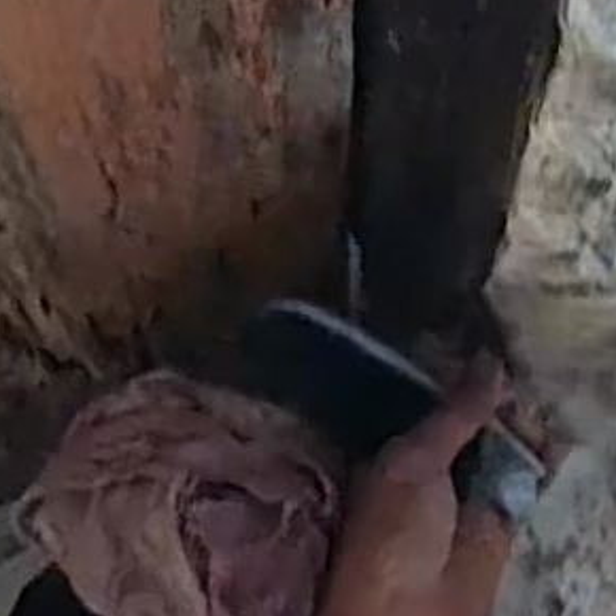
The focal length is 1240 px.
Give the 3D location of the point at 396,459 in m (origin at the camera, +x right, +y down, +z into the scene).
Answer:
(0.037, 0.063, 0.519)

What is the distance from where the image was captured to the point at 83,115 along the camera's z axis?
18.59 inches

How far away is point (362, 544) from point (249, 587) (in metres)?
0.050

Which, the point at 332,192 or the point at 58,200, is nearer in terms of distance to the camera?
the point at 58,200

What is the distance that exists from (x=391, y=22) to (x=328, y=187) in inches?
5.45

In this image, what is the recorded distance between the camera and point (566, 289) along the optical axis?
506mm

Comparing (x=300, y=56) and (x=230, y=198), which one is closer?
(x=300, y=56)

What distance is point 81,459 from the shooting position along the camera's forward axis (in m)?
0.534

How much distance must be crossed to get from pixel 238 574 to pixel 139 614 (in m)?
0.041

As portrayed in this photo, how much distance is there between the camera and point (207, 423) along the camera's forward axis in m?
0.539

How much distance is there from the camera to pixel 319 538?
1.672 ft

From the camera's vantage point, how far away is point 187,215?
0.563 metres

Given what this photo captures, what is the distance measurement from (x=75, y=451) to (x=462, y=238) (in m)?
0.189

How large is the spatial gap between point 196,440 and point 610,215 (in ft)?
0.654

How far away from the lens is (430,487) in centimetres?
51.6

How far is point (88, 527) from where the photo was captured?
1.680 ft

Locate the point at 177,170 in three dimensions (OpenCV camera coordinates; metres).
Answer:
(-0.055, -0.058, 0.526)

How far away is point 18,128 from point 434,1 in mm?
161

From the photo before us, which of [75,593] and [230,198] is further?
[230,198]

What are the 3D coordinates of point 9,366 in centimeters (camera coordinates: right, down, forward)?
(-15.2, 2.9, 64.6)

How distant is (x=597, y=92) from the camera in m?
0.370
